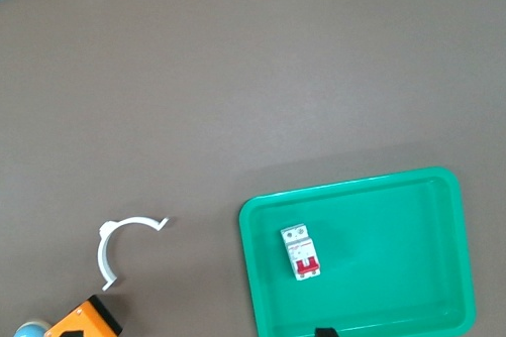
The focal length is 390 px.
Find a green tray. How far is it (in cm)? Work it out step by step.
Pixel: (392, 286)
Opposite edges: (249, 282), (467, 248)
Size in the image = sqrt((467 - 249)^2 + (282 - 248)^2) = 221 px
True size ≈ 33.0 cm
Depth = focal length * true size / size in the image = 390 * 33.0 / 221 = 58.2 cm
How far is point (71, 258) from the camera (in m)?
0.633
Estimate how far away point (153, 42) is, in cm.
60.6
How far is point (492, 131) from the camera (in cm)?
59.2
